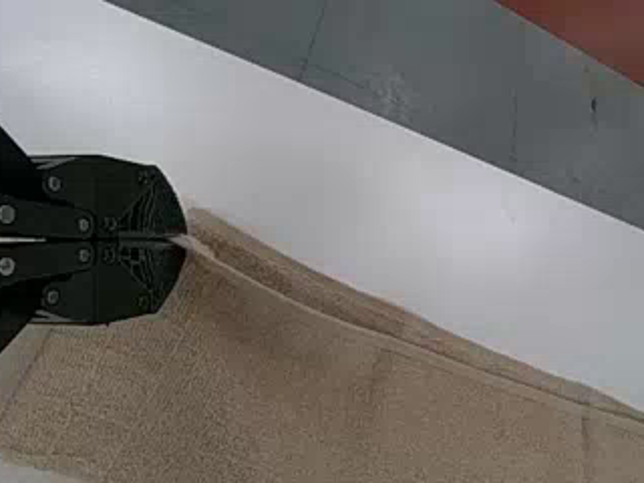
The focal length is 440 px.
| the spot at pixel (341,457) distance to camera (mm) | 292 |
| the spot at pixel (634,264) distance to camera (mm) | 449 |
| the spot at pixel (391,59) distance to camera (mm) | 1547 |
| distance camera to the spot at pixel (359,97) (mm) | 1441 |
